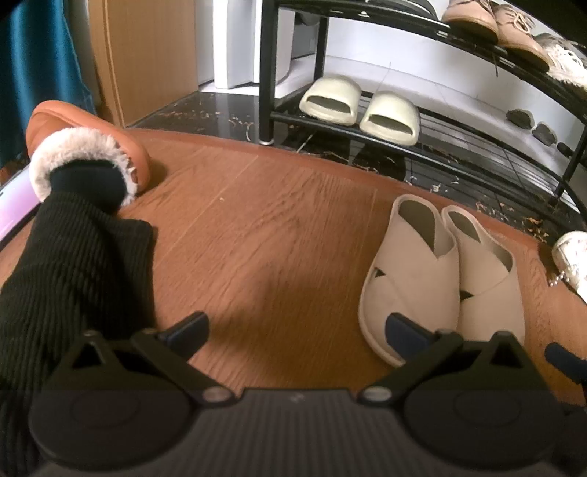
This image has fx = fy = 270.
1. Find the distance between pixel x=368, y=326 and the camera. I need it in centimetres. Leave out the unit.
22
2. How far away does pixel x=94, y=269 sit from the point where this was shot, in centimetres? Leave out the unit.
18
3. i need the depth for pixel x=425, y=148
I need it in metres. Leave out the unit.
0.52
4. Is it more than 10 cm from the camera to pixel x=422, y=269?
yes
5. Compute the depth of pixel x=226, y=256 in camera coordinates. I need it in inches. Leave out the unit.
11
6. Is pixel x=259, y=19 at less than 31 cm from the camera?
no
